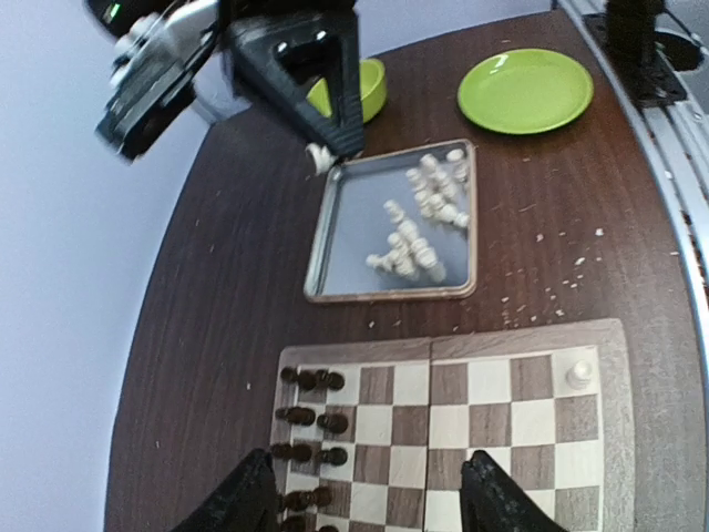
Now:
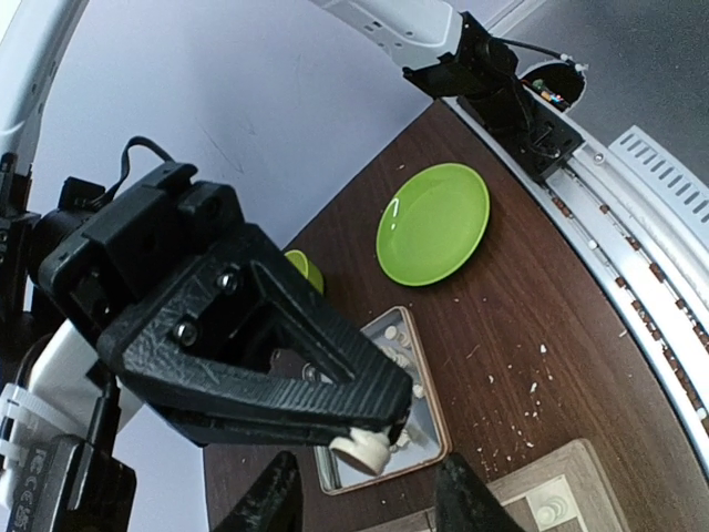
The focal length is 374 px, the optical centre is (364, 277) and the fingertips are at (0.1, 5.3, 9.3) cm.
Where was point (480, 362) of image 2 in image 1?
[532, 220]
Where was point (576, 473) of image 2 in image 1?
[608, 349]
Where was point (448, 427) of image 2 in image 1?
[478, 266]
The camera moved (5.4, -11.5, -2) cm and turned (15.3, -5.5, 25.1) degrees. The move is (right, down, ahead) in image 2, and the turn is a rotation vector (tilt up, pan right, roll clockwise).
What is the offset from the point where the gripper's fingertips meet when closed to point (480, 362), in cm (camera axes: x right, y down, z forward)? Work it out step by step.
Same point in image 1: (532, 220)
Lens distortion: too large to triangulate
Depth by eye: about 32.1 cm
Right of the camera: about 10.5 cm
Down from the camera: about 7.8 cm
From the fingertips = (right, down, depth) - fingertips = (10.5, 7.8, 32.1) - (0.1, 5.3, 9.3) = (10.4, 2.5, 22.8) cm
Would the fingertips close on that exact spot? no
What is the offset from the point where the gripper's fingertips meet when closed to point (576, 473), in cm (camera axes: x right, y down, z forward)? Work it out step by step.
Same point in image 1: (608, 349)
Lens distortion: too large to triangulate
Depth by eye: about 20.5 cm
Right of the camera: about 14.7 cm
Down from the camera: about 13.6 cm
From the fingertips = (right, down, depth) - fingertips = (14.7, 13.6, 20.5) - (0.1, 5.3, 9.3) = (14.6, 8.3, 11.2) cm
Would the fingertips close on that exact spot? no
